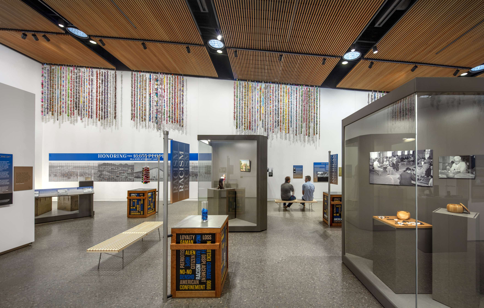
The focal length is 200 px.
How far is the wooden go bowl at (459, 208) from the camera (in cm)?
201.8
